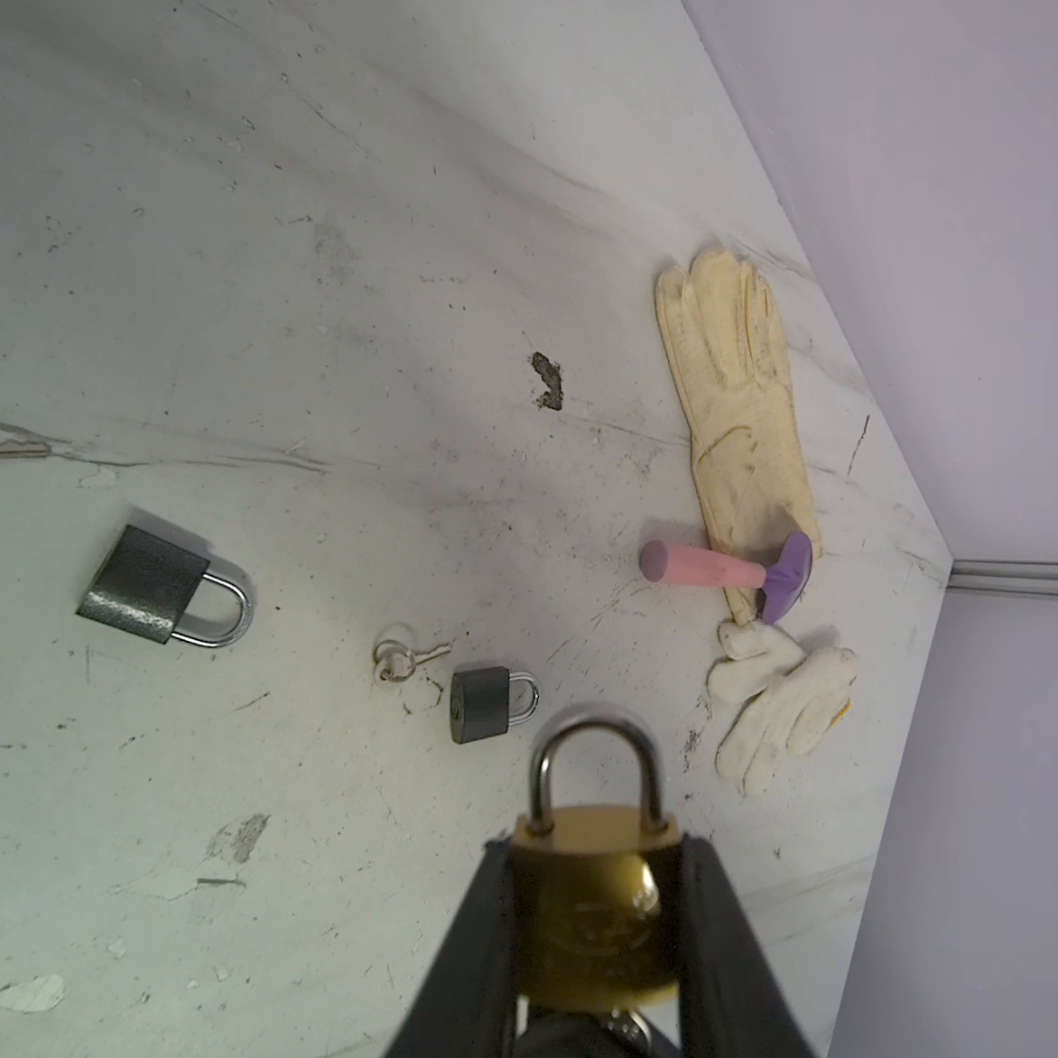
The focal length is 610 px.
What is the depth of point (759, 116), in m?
0.472
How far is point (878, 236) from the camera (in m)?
0.505
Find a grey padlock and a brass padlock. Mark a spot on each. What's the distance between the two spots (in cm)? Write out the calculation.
Grey padlock: pixel (144, 584), depth ≈ 21.3 cm
Brass padlock: pixel (590, 855), depth ≈ 8.4 cm
Difference in the image plane ≈ 16.0 cm
Depth difference = 21.3 - 8.4 = 12.9 cm
Total distance = √(difference in the image plane² + depth difference²) = √(16.0² + 12.9²) = 20.6 cm
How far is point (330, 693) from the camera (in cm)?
26.7
